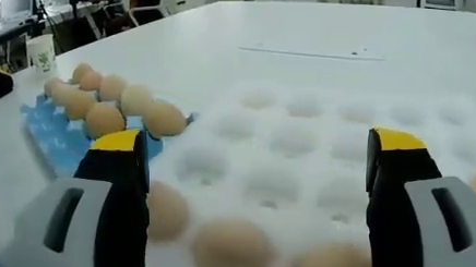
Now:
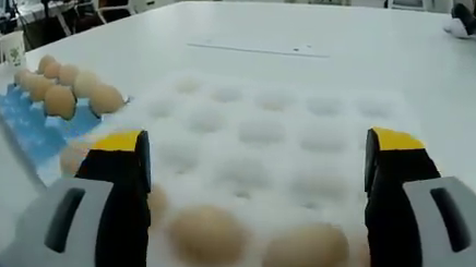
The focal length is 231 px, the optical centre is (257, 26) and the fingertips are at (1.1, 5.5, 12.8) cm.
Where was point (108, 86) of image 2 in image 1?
[164, 102]
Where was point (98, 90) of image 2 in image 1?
[153, 107]
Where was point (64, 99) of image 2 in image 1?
[111, 120]
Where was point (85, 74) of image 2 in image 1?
[134, 88]
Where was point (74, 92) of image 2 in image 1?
[121, 108]
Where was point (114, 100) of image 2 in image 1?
[173, 119]
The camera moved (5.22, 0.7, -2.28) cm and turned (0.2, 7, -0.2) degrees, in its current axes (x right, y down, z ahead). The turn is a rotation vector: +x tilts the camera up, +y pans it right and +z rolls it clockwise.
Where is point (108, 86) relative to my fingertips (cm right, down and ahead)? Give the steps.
Match in image 1: (164, 102)
Lens distortion: too large to triangulate
Depth ≈ 20.6 cm
Right of the camera ≈ -16.0 cm
Down from the camera ≈ 6.5 cm
Offset = (right, down, depth) − fingertips = (-16.0, 6.5, 20.6) − (1.1, 5.5, 12.8) = (-17.1, 1.0, 7.8) cm
Between the fingers? no
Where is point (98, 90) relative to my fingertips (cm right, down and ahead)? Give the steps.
Match in image 1: (153, 107)
Lens distortion: too large to triangulate
Depth ≈ 19.7 cm
Right of the camera ≈ -16.9 cm
Down from the camera ≈ 6.9 cm
Offset = (right, down, depth) − fingertips = (-16.9, 6.9, 19.7) − (1.1, 5.5, 12.8) = (-18.0, 1.4, 6.9) cm
Between the fingers? no
